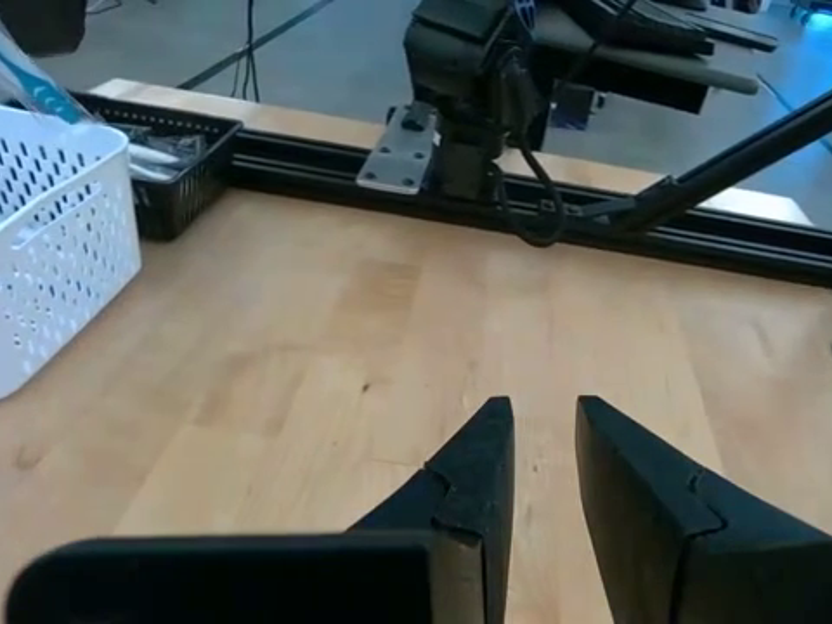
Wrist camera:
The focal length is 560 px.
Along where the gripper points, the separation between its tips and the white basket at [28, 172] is 0.237 m.
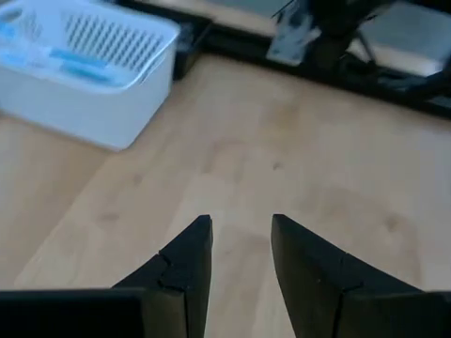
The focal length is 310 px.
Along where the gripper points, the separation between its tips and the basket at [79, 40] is 0.329 m.
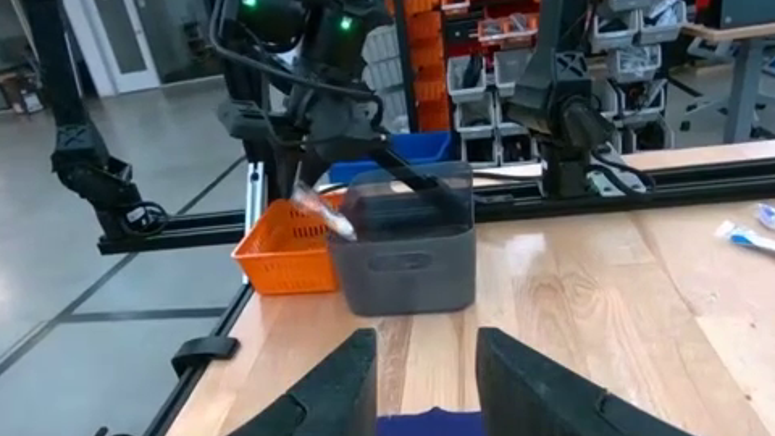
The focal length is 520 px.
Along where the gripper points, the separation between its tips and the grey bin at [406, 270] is 0.334 m.
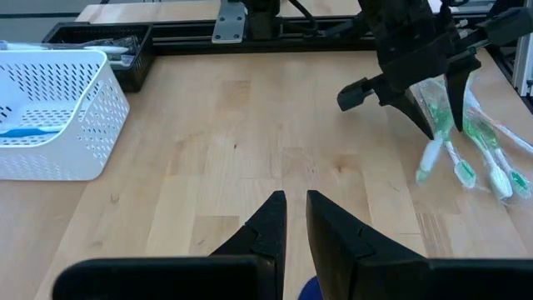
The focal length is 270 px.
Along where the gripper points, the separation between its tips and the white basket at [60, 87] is 0.279 m.
